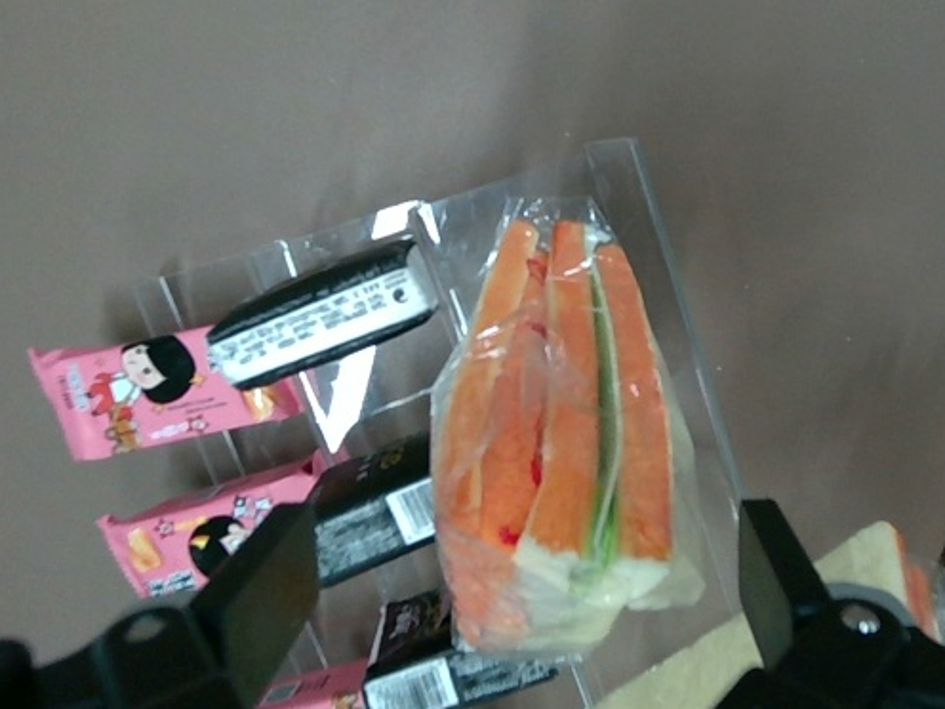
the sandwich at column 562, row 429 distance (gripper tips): 0.02 m
